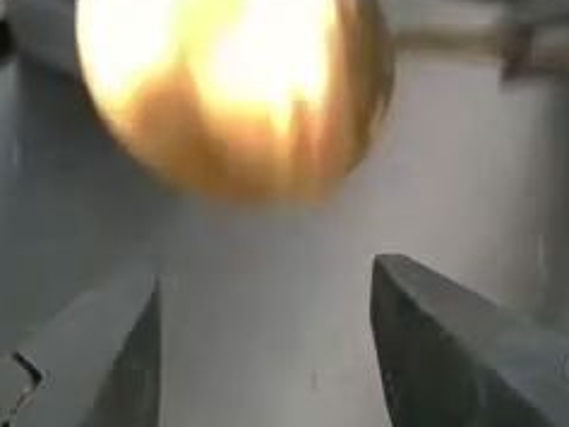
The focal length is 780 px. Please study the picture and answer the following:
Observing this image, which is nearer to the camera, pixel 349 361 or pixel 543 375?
pixel 543 375

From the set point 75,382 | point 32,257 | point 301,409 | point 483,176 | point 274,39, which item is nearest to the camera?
point 75,382

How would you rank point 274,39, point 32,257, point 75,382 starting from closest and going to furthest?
point 75,382 < point 274,39 < point 32,257

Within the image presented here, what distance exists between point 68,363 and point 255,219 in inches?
12.35

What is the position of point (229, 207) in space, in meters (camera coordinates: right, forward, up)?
(-0.028, 0.382, 0.003)

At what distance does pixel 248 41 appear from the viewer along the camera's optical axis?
0.481 feet

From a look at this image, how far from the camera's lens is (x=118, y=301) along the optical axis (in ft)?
0.289

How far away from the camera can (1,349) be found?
12.14 inches

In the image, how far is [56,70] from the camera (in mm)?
469

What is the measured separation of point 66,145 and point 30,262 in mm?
91

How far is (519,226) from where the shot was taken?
39.6cm

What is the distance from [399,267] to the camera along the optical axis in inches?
4.09

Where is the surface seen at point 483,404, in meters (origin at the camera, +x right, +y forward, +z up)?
(0.019, 0.078, -0.018)

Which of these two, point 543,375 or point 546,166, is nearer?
point 543,375

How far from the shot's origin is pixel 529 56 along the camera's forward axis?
0.683ft

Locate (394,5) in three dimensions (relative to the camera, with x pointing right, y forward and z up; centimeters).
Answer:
(7.9, 57.4, 15.3)

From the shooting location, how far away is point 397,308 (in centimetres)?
9.8

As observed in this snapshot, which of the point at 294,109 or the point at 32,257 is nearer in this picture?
the point at 294,109

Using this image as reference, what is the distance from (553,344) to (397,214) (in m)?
0.316

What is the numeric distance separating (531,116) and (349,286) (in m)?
0.190

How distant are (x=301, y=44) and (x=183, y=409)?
18.5cm

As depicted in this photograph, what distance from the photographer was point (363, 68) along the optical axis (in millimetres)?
163

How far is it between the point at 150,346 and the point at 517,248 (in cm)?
32.1
